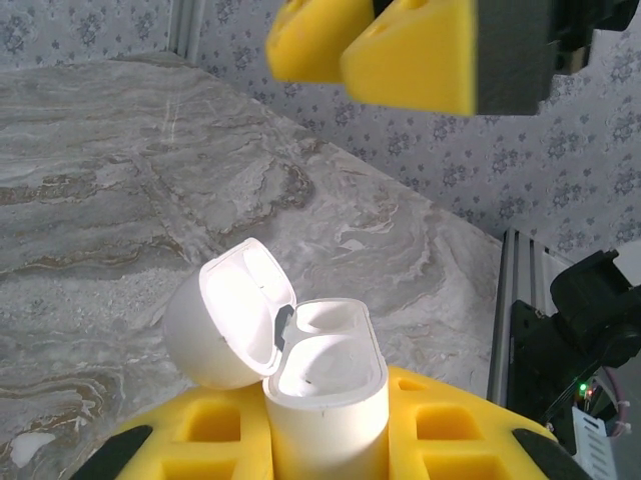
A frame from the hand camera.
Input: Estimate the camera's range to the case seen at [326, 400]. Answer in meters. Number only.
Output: 0.060
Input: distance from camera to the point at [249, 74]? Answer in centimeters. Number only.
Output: 77.5
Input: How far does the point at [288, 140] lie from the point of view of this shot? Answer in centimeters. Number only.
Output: 64.8
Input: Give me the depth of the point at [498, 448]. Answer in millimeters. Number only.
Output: 57
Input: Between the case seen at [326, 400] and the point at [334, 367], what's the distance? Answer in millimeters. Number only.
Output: 10
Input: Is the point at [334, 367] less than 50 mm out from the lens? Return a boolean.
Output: false
